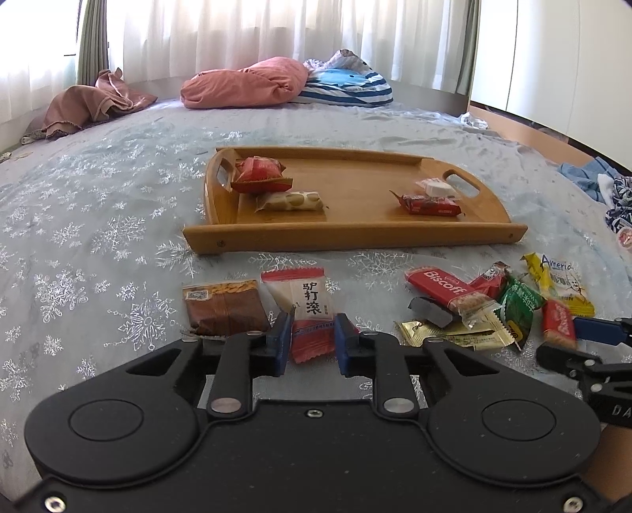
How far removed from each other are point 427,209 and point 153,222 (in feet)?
0.97

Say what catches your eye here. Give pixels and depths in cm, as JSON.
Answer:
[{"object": "small white sweet", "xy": [436, 187], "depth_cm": 35.8}, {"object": "brown cake packet", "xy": [222, 308], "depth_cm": 16.9}, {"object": "nougat bar", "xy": [290, 201], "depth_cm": 29.3}, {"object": "red pouch", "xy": [259, 173], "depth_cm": 30.3}, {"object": "crumpled brown cloth", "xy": [87, 103], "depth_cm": 81.3}, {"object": "bed", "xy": [98, 236], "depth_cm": 23.8}]

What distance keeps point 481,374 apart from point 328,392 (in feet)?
0.30

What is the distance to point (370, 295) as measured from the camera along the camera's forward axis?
212 millimetres

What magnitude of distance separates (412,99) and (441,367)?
74.84 inches

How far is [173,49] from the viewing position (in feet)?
4.09

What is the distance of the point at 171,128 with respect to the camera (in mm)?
652

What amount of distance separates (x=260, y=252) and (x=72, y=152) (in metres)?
0.65

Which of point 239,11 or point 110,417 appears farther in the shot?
point 239,11

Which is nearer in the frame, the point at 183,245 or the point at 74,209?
the point at 183,245

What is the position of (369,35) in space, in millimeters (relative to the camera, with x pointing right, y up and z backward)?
(319, 1240, -1362)

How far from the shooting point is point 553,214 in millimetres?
399

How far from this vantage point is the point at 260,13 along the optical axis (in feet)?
4.02

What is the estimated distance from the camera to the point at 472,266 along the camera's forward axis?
259mm

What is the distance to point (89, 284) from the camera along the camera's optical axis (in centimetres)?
18.3

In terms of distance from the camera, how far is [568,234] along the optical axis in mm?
340

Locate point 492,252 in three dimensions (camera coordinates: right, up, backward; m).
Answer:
(0.196, -0.004, -0.285)

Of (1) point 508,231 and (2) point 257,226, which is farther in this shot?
(1) point 508,231
